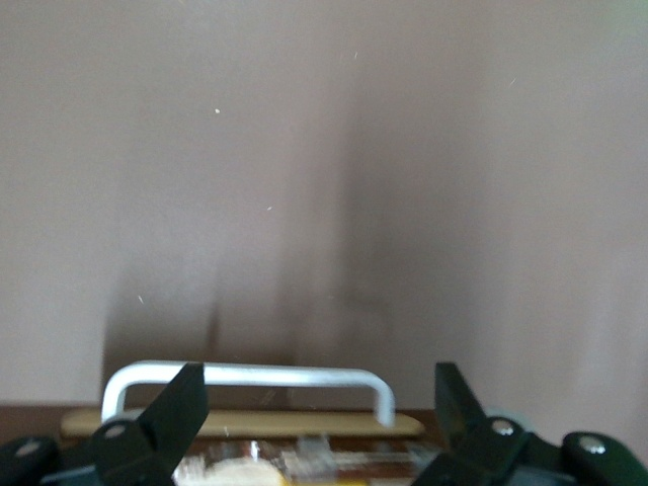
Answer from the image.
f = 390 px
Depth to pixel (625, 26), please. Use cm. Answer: 44.2 centimeters
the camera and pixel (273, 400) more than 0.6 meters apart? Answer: No
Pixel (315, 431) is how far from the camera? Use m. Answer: 0.250 meters
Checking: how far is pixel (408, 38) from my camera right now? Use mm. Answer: 404 millimeters
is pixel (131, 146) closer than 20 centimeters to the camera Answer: No
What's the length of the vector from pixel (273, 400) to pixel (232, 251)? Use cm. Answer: 14.9 centimeters
